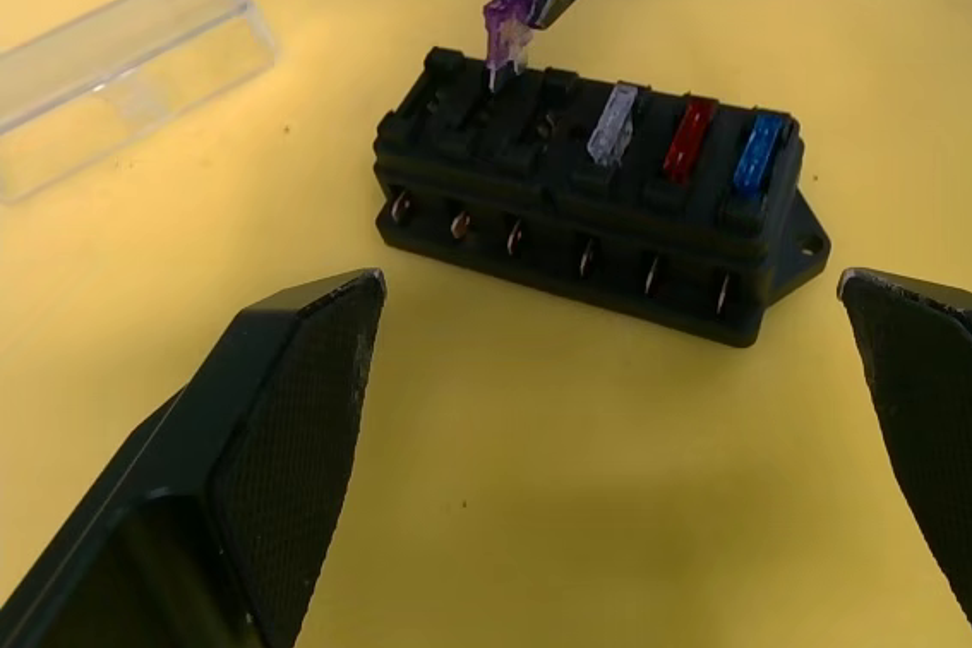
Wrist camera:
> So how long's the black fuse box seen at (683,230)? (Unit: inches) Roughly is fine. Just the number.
4
